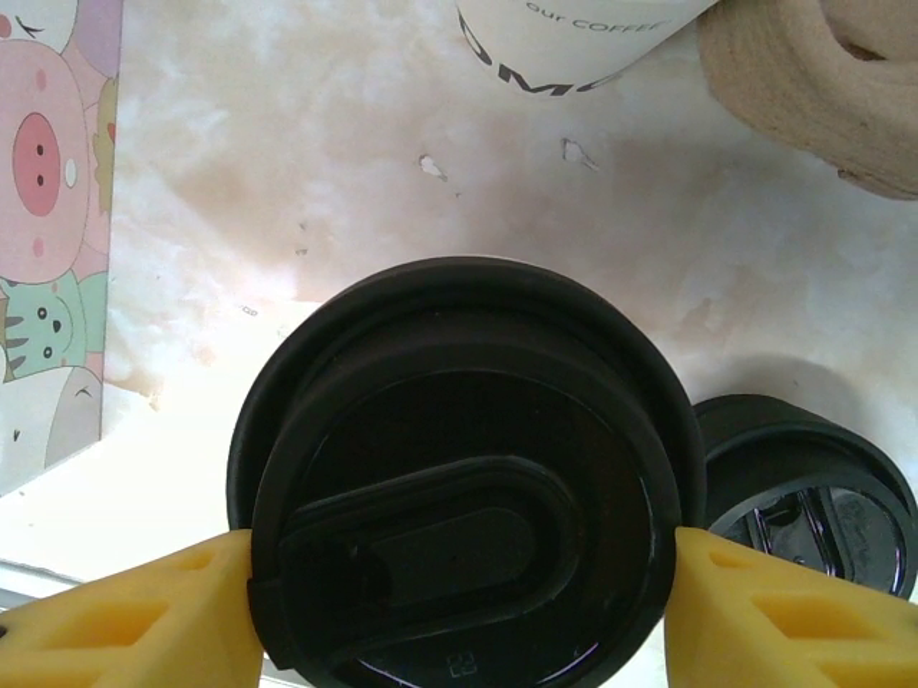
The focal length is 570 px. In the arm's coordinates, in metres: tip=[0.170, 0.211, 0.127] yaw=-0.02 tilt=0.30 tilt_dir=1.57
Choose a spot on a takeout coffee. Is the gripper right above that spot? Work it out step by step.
Takeout coffee: pixel (459, 472)
Spot straight below the gripper: (463, 563)
Gap right in the picture ≈ 0.000 m
Gap up in the picture ≈ 0.017 m
Picture right, in the arm's axes = (cos(yaw), sin(yaw)) = (cos(-0.02), sin(-0.02)) = (1.000, -0.020)
Picture up, in the arm's axes = (-sin(yaw), cos(yaw)) = (0.020, 1.000)
Move = gap right × picture right + gap up × picture up = 0.000 × (1.000, -0.020) + 0.017 × (0.020, 1.000) = (0.000, 0.017) m
Target = tip + move = (0.170, 0.211) + (0.000, 0.017) = (0.170, 0.228) m
Length of the move = √(0.000² + 0.017²) = 0.017 m
Lined up (within 0.02 m)? 0.017 < 0.02, so yes
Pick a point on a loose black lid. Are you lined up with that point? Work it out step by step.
Loose black lid: pixel (812, 495)
Spot straight below the gripper: (463, 563)
Gap right in the picture ≈ 0.109 m
Gap up in the picture ≈ -0.023 m (measured in the arm's xy plane; from this camera angle, the point appears above the landing spot)
Picture right, in the arm's axes = (cos(yaw), sin(yaw)) = (cos(-0.02), sin(-0.02)) = (1.000, -0.020)
Picture up, in the arm's axes = (-sin(yaw), cos(yaw)) = (0.020, 1.000)
Move = gap right × picture right + gap up × picture up = 0.109 × (1.000, -0.020) + (-0.023) × (0.020, 1.000) = (0.109, -0.025) m
Target = tip + move = (0.170, 0.211) + (0.109, -0.025) = (0.279, 0.186) m
Length of the move = √(0.109² + (-0.025)²) = 0.112 m
Lined up (within 0.02 m)? 0.112 ≥ 0.02, so no
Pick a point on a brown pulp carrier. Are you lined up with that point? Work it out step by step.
Brown pulp carrier: pixel (818, 86)
Spot straight below the gripper: (463, 563)
Gap right in the picture ≈ 0.082 m
Gap up in the picture ≈ 0.089 m
Picture right, in the arm's axes = (cos(yaw), sin(yaw)) = (cos(-0.02), sin(-0.02)) = (1.000, -0.020)
Picture up, in the arm's axes = (-sin(yaw), cos(yaw)) = (0.020, 1.000)
Move = gap right × picture right + gap up × picture up = 0.082 × (1.000, -0.020) + 0.089 × (0.020, 1.000) = (0.084, 0.087) m
Target = tip + move = (0.170, 0.211) + (0.084, 0.087) = (0.254, 0.298) m
Length of the move = √(0.084² + 0.087²) = 0.121 m
Lined up (within 0.02 m)? 0.121 ≥ 0.02, so no
